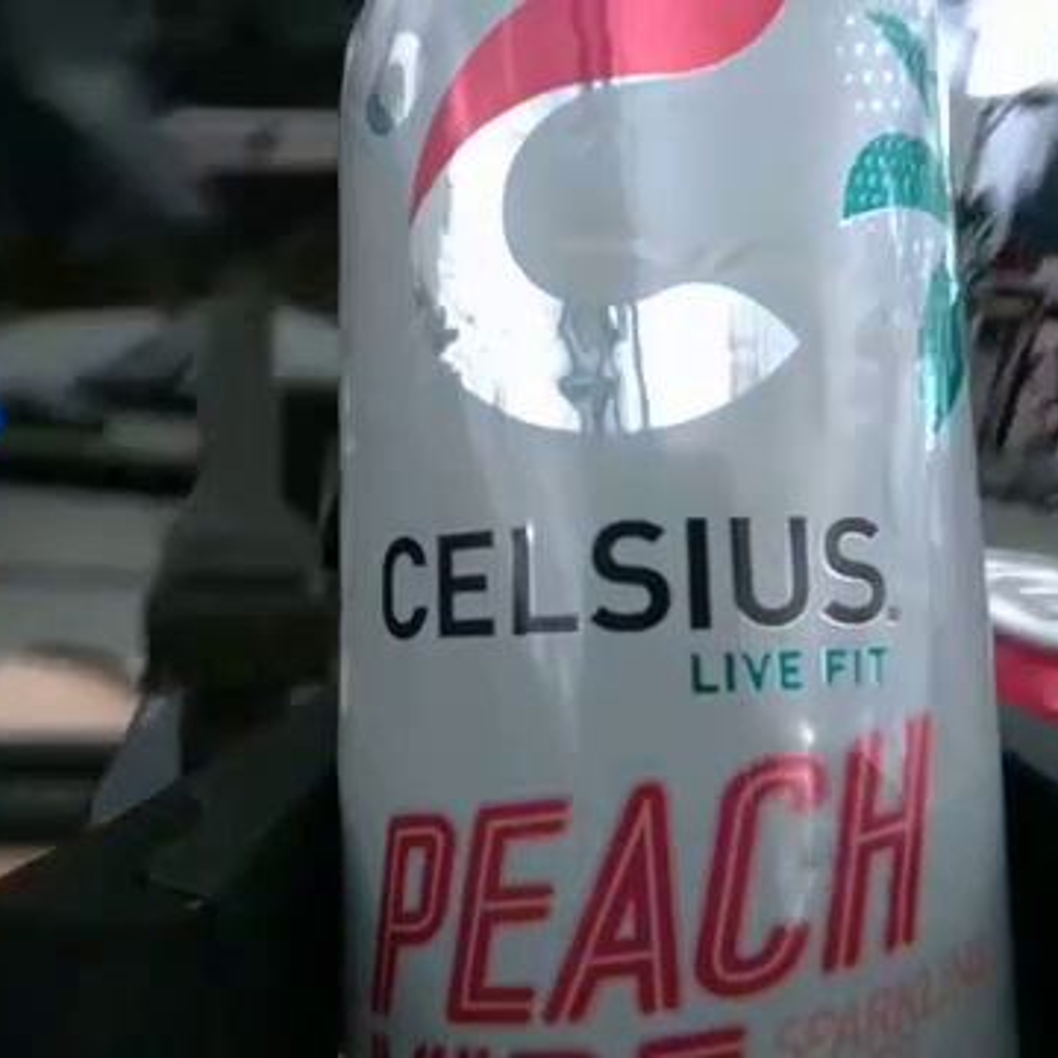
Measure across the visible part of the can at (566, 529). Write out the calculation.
Physical span ~ 5.2 cm
Edges: (345, 529), (977, 529)
Span in pixels = 977 - 345 = 632 px
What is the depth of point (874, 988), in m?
0.065
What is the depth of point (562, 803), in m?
0.065
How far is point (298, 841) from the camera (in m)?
0.073
